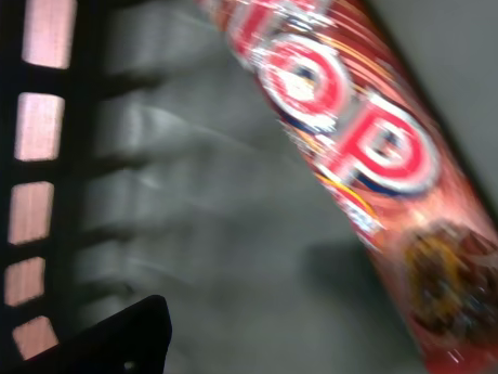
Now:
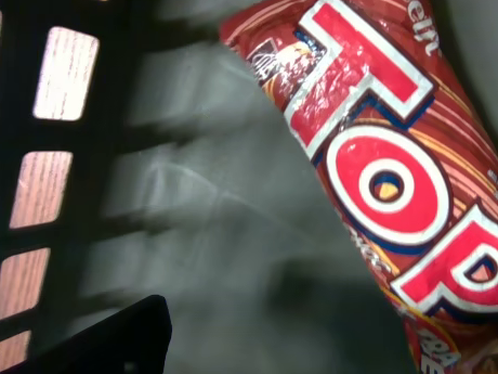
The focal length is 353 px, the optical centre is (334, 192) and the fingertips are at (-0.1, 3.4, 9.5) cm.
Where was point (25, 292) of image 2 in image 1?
[35, 221]
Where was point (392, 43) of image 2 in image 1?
out of view
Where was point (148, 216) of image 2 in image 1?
[131, 154]
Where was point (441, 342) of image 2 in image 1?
[359, 209]
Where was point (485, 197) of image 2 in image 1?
[382, 84]
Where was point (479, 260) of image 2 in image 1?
[384, 138]
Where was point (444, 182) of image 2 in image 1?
[348, 73]
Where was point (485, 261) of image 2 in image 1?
[390, 139]
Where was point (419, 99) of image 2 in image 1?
[320, 8]
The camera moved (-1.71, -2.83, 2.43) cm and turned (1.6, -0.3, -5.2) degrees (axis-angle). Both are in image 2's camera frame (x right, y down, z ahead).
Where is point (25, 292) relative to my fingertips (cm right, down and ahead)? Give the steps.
Match in image 1: (35, 221)
Lens distortion: small
Corrected for the turn = (35, 221) rotated by (-1.6, 0.3, 5.2) degrees = (36, 204)
Shift in y = 204 - 292 = -88 px
Pixels from centre = 204 - 192 = 12 px
Depth = (focal length * move down - pixels from centre * move ahead) / shift = (353 * (-2.83) - 12 * 2.43) / (-88) = (-998.99 - 29.16) / (-88) = -1028.15 / (-88) = 11.7 cm
Right of the camera ~ -10.4 cm
Down from the camera ~ 3.4 cm
From the fingertips = (right, down, depth) - fingertips = (-10.4, 3.4, 11.7) - (-0.1, 3.4, 9.5) = (-10.3, 0.0, 2.2) cm
If I closed now, would that point be between the fingertips? no
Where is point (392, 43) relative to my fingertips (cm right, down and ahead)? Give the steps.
Match in image 1: out of view, so can't triangulate
Depth ~ 8.0 cm
Right of the camera = (x - centre x) * depth / focal length = (392 - 334) * 8.0 / 353 = 1.3 cm
Down from the camera = (y - centre y) * depth / focal length = (43 - 192) * 8.0 / 353 = -3.4 cm
From the fingertips = (right, down, depth) - fingertips = (1.3, -3.4, 8.0) - (-0.1, 3.4, 9.5) = (1.4, -6.8, -1.5) cm
If I closed now, would that point be between the fingertips? no
